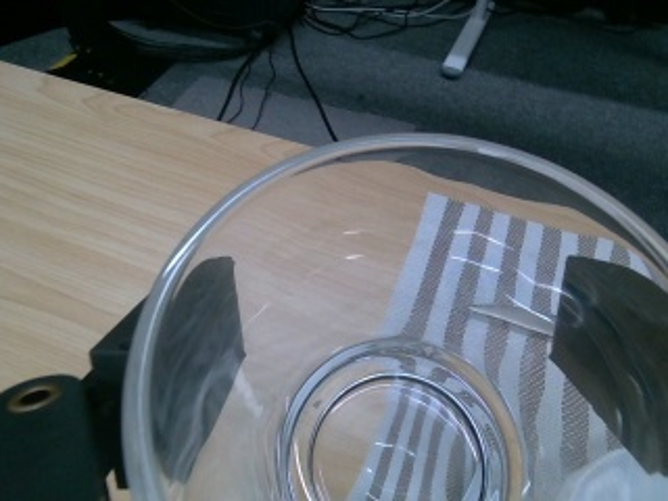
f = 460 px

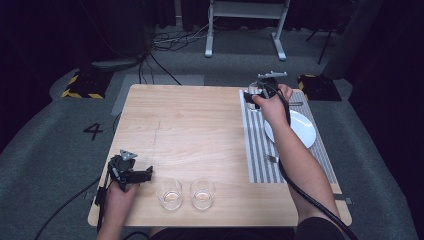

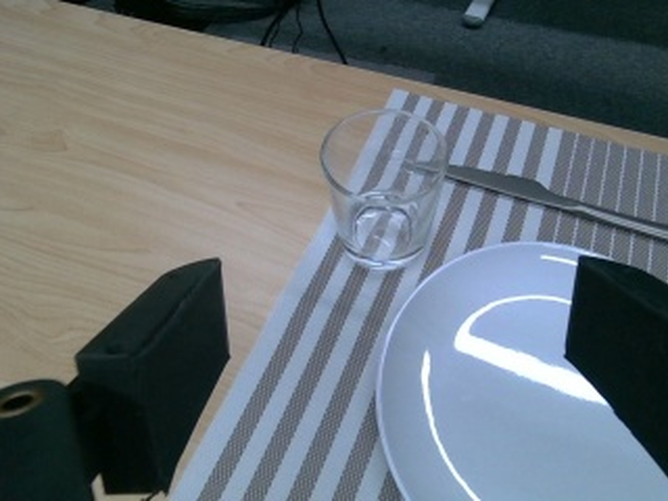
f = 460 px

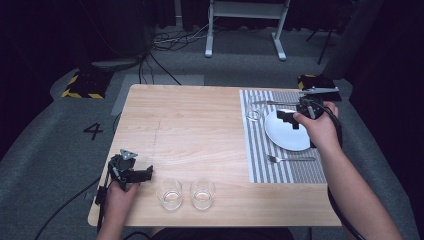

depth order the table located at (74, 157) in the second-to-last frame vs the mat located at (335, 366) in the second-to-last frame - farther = table
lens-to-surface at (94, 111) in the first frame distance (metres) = 0.38
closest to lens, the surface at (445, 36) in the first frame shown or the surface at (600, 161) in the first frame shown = surface at (600, 161) in the first frame shown
